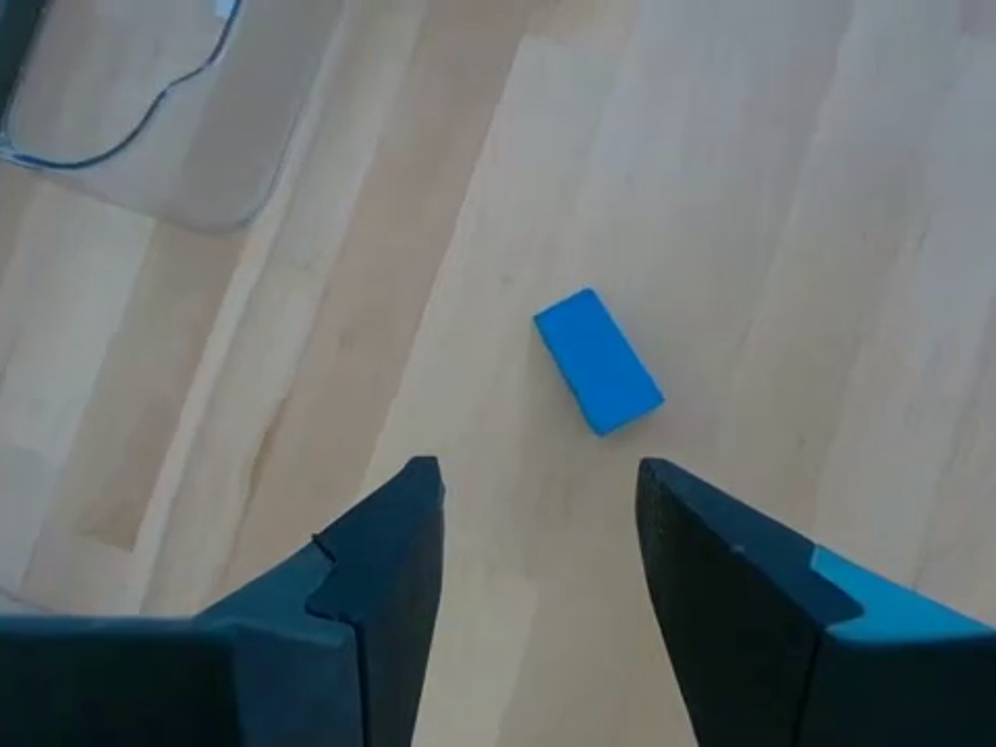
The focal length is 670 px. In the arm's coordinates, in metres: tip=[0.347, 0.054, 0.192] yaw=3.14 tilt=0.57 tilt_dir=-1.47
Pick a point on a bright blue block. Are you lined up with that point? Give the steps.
Bright blue block: at (598, 389)
Spot straight below the gripper: (530, 519)
Error right in the picture ≈ 0.031 m
Error up in the picture ≈ 0.055 m
Picture right, in the arm's axes = (cos(yaw), sin(yaw)) = (cos(3.14), sin(3.14)) = (-1.000, 0.002)
Picture up, in the arm's axes = (-sin(yaw), cos(yaw)) = (-0.002, -1.000)
Move = error right × picture right + error up × picture up = 0.031 × (-1.000, 0.002) + 0.055 × (-0.002, -1.000) = (-0.031, -0.055) m
Goal = tip + move = (0.347, 0.054) + (-0.031, -0.055) = (0.316, -0.001) m
Length of the move = √((-0.031)² + (-0.055)²) = 0.063 m
Lined up (within 0.02 m)? 0.063 ≥ 0.02, so no
